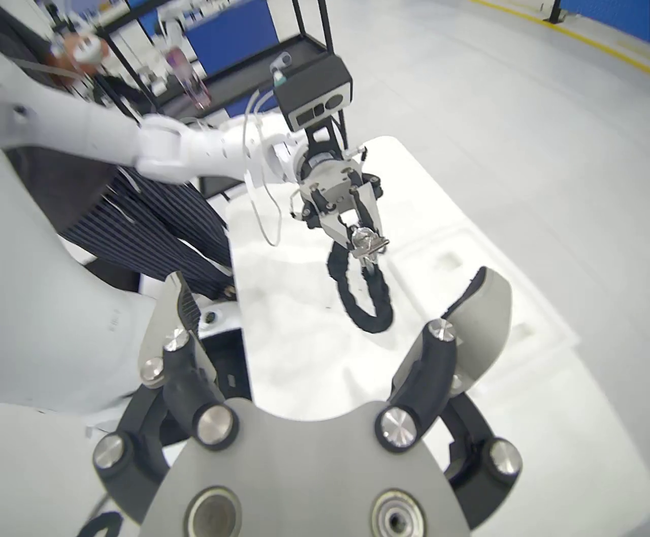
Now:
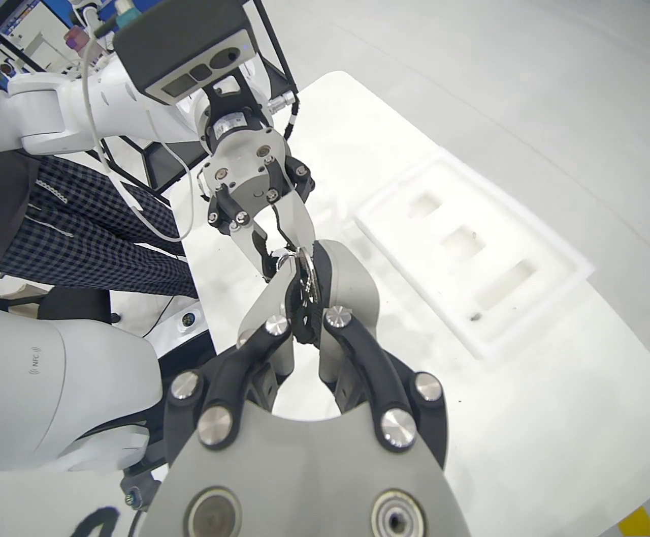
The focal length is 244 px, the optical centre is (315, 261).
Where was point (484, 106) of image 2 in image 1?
[507, 183]
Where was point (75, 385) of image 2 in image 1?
[135, 349]
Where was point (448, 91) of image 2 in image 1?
[476, 164]
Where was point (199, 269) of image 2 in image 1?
[243, 275]
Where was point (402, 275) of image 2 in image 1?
[420, 316]
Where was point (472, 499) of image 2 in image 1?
hidden
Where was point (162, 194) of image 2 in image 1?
[208, 200]
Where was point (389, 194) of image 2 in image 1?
[420, 247]
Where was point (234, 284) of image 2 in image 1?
[272, 293]
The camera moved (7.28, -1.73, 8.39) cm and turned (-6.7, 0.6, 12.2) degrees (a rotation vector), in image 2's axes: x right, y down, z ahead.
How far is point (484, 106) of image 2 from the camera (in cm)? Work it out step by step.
In image 1: (507, 183)
Lens distortion: too large to triangulate
Estimated depth ≈ 111.3 cm
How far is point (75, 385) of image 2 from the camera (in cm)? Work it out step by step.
In image 1: (135, 349)
Lens distortion: too large to triangulate
Estimated depth ≈ 32.8 cm
